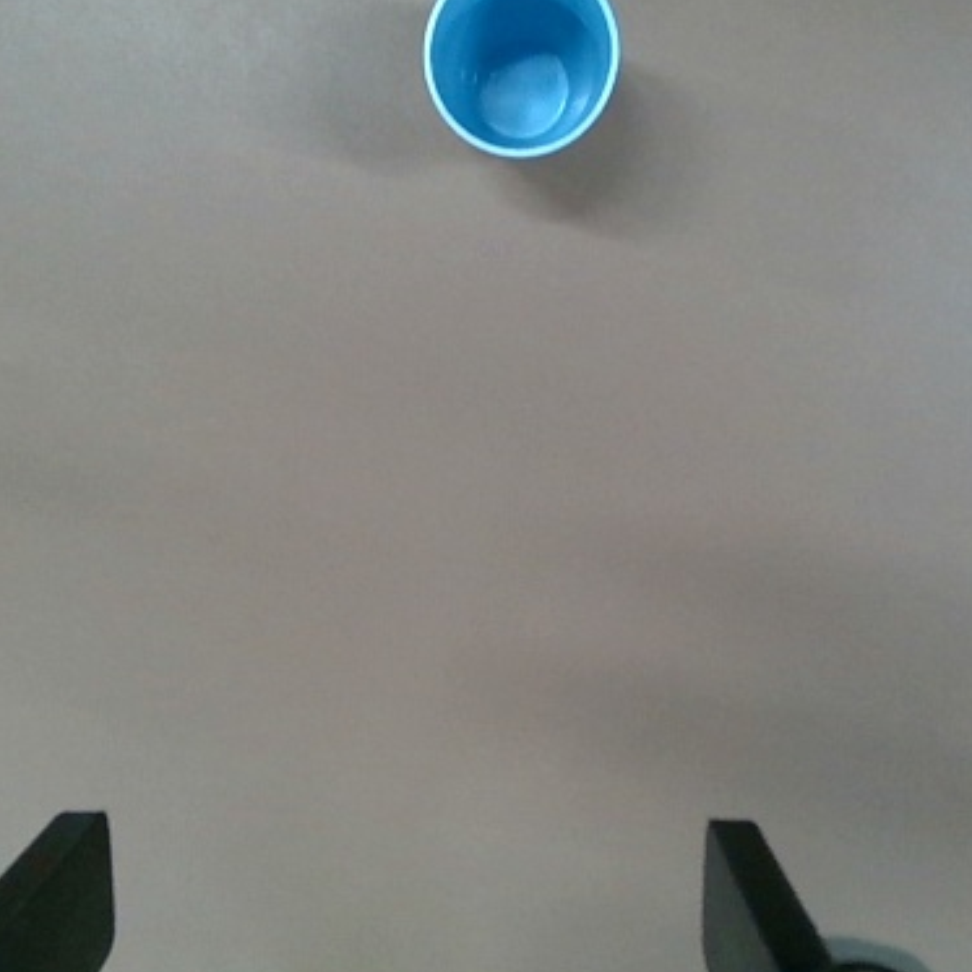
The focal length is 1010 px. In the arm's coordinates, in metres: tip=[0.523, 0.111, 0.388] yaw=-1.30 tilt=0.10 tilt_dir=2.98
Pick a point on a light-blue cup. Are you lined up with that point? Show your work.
Light-blue cup: pixel (519, 32)
Where the gripper would land: (484, 439)
Gap right in the picture ≈ 0.020 m
Gap up in the picture ≈ 0.196 m
Picture right, in the arm's axes = (cos(yaw), sin(yaw)) = (cos(-1.30), sin(-1.30)) = (0.267, -0.964)
Picture up, in the arm's axes = (-sin(yaw), cos(yaw)) = (0.964, 0.267)
Move = gap right · picture right + gap up · picture up = 0.020 · (0.267, -0.964) + 0.196 · (0.964, 0.267) = (0.194, 0.033) m
Goal = tip + move = (0.523, 0.111) + (0.194, 0.033) = (0.717, 0.144) m
Distance to move = √(0.194² + 0.033²) = 0.197 m
Lined up (within 0.02 m)? 0.197 ≥ 0.02, so no
